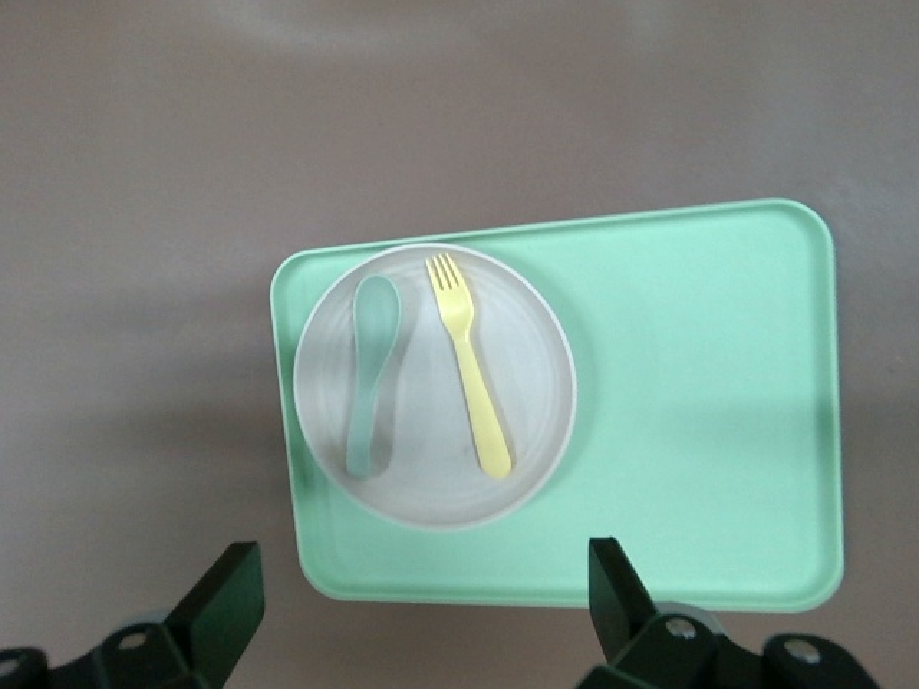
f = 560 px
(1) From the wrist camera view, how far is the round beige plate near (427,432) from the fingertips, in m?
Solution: 0.246
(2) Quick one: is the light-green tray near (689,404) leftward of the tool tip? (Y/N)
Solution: N
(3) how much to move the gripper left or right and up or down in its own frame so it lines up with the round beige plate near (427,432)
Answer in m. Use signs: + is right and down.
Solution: -0.013, 0.032
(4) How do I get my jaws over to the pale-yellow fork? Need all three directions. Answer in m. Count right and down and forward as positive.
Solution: 0.020, -0.016, 0.230
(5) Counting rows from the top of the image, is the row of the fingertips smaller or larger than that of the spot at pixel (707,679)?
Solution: smaller
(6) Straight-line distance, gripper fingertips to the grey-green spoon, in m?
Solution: 0.238
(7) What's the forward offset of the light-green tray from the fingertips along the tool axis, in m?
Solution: 0.209
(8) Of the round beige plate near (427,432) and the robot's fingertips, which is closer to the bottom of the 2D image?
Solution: the robot's fingertips
